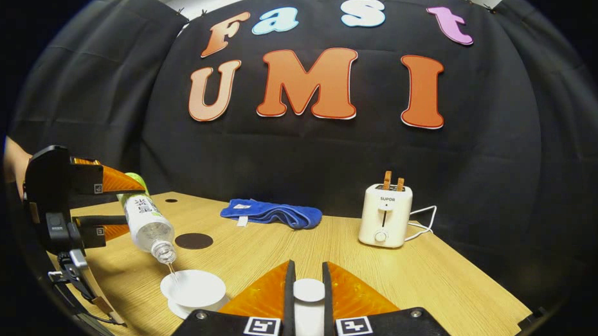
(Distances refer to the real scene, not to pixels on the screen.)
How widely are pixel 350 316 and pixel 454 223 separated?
72.6 cm

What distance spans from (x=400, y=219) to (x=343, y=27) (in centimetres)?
82.2

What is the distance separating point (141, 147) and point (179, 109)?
0.38 metres

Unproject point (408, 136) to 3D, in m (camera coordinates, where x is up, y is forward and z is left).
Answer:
(0.120, 0.595, -0.358)

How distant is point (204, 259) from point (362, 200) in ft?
1.77

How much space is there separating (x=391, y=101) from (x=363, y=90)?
0.10 metres

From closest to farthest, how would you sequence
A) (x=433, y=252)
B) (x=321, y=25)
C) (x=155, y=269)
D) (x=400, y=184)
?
1. (x=155, y=269)
2. (x=433, y=252)
3. (x=400, y=184)
4. (x=321, y=25)

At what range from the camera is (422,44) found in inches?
21.09

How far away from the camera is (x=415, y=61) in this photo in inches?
21.62

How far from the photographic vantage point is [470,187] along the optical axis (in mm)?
522

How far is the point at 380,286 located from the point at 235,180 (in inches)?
27.40

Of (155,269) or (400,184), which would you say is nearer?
(155,269)

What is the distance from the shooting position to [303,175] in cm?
73.2

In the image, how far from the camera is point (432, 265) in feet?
1.07

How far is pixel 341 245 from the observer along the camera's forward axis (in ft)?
1.60

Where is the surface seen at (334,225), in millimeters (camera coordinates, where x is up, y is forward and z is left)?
(-216, 642, -115)

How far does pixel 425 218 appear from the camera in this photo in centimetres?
59.8

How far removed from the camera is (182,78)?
865 millimetres

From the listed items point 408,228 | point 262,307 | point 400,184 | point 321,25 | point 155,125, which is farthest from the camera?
point 155,125

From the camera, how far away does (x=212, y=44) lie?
0.84 m

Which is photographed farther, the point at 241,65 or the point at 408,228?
the point at 241,65

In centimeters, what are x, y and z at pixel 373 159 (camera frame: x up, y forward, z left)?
(3.2, 64.9, -24.7)

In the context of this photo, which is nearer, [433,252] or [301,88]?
[433,252]
